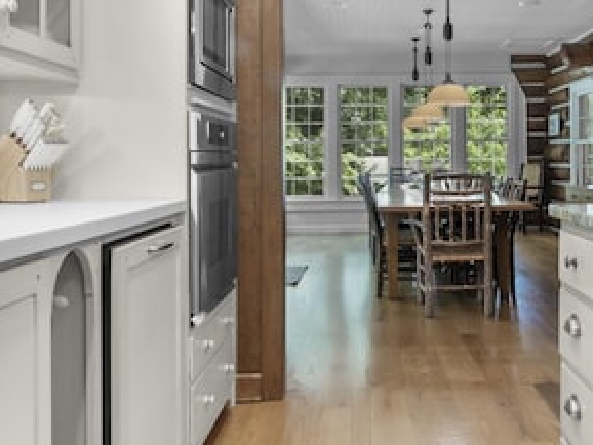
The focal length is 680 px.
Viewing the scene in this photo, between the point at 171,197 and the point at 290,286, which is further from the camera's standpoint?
the point at 290,286

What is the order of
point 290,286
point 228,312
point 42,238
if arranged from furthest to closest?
point 290,286
point 228,312
point 42,238

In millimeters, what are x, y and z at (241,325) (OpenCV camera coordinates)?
(-239, 452, 3169)

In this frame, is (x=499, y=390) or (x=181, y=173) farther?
(x=499, y=390)

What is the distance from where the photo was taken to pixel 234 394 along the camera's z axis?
3.14 metres

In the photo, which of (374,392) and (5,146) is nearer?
(5,146)

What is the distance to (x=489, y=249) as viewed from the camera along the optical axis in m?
4.71

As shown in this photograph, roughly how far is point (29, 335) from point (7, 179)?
3.15 ft

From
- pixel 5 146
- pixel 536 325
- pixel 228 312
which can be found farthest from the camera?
pixel 536 325

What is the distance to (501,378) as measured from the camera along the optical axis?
11.0 ft

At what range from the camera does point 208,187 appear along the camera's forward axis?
2.54 m

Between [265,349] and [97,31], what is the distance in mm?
1574

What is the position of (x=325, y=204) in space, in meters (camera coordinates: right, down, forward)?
(0.43, -0.28, 9.66)

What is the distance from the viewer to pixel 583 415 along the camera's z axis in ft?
5.73

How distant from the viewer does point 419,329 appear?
430 centimetres

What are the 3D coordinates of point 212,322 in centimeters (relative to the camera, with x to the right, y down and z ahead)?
(-31, 37, 264)

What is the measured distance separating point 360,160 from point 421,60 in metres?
1.67

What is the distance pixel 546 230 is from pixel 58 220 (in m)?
8.58

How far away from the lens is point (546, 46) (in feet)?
27.9

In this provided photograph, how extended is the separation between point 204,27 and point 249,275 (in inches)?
46.6

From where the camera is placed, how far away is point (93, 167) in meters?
2.37

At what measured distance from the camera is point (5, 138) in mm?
2138

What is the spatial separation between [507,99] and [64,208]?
27.8ft
